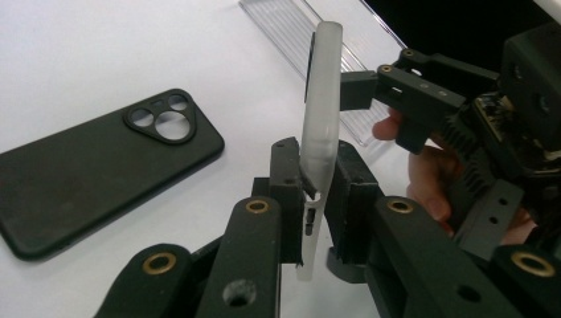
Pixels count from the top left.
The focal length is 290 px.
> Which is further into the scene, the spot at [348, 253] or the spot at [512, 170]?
the spot at [512, 170]
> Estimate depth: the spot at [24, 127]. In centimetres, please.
approx. 21.5 cm
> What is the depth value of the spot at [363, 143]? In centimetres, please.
approx. 34.8 cm
